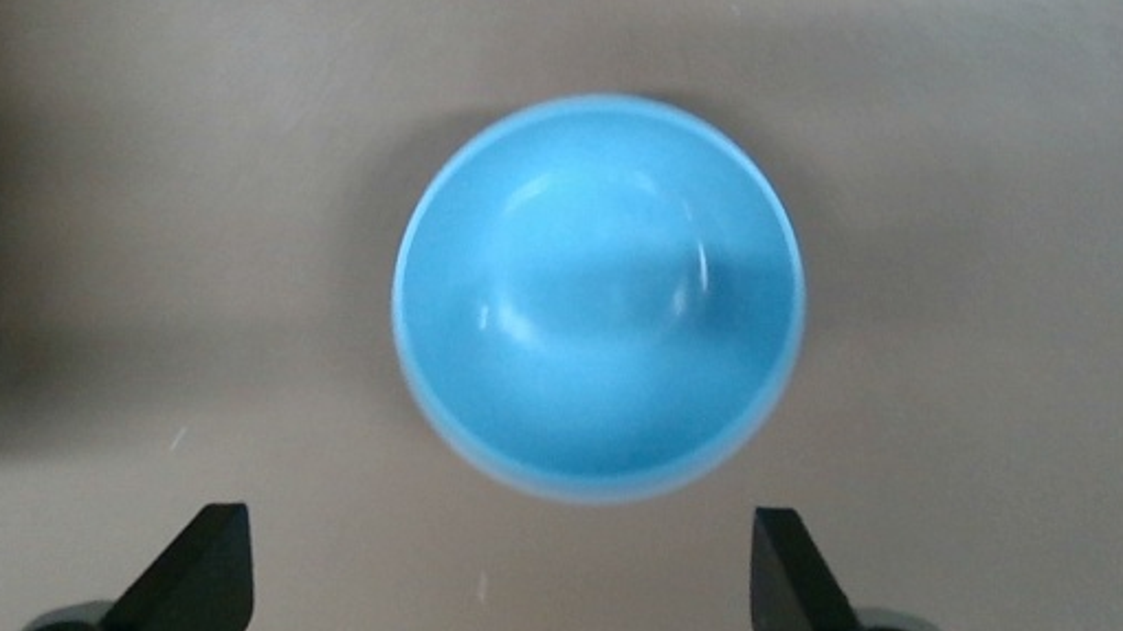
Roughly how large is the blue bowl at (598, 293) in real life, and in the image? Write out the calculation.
True size: about 13.5 cm
Opposite edges: (394, 297), (803, 297)
Size in pixels = 803 - 394 = 409 px
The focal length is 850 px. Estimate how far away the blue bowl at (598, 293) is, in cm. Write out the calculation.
Distance from the camera = focal length * true size / size in pixels = 850 * 13.5 / 409 = 28.1 cm
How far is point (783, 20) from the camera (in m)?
0.310
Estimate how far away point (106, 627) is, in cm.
11.5
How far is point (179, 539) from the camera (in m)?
0.134
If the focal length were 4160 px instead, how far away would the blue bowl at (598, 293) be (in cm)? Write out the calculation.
Distance from the camera = focal length * true size / size in pixels = 4160 * 13.5 / 409 = 137.3 cm
